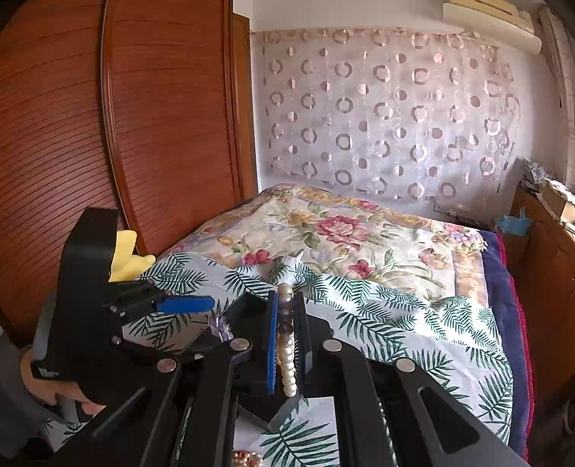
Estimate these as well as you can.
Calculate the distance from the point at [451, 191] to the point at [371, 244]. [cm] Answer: 121.4 cm
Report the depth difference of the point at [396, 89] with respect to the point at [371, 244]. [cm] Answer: 45.6 cm
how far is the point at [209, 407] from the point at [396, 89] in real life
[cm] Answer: 202.1 cm
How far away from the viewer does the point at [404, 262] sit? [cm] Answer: 86.4 cm
